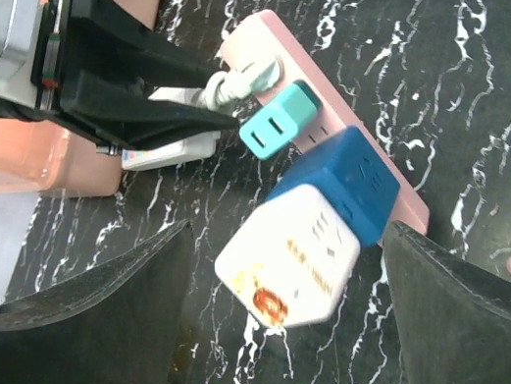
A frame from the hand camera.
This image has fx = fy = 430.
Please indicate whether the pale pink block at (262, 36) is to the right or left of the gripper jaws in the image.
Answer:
left
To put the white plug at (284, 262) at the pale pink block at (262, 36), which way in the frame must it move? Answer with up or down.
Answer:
up
